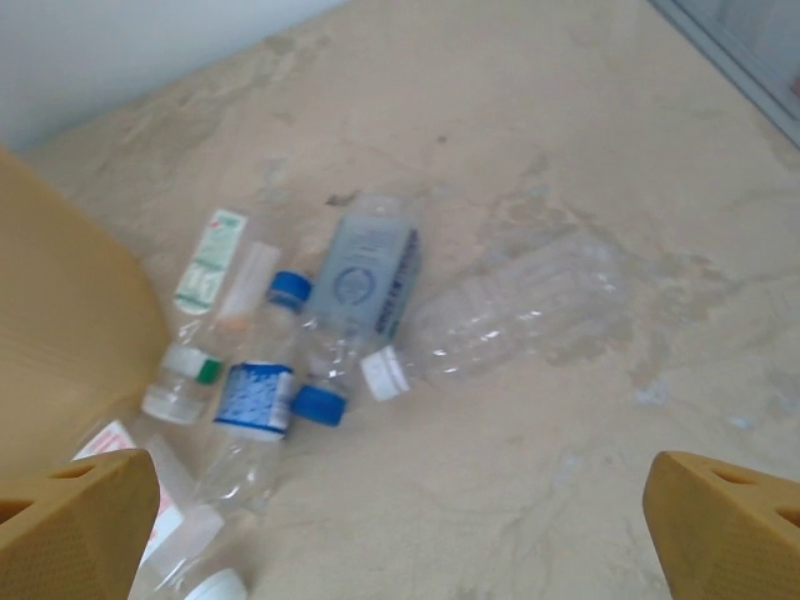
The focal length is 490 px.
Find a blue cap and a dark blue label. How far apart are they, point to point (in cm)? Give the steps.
Blue cap: pixel (318, 405), depth ≈ 30.7 cm
Dark blue label: pixel (256, 393), depth ≈ 29.9 cm
Difference in the image plane ≈ 3.7 cm
Depth difference = 30.7 − 29.9 = 0.8 cm
Straight-line distance = √(difference in the image plane² + depth difference²) = √(3.7² + 0.8²) = 3.8 cm
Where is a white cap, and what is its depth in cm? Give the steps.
Position in the image: (381, 369)
Edges: (374, 353), (394, 396)
Span in the image = √((394 − 374)² + (396 − 353)²) = 47 px
Physical span ≈ 2.9 cm
Distance from the camera = focal length × physical span / span in the image = 490 × 2.9 / 47 = 30.2 cm
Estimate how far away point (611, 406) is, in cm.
30.1
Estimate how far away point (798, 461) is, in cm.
26.6
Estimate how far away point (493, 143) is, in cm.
41.2
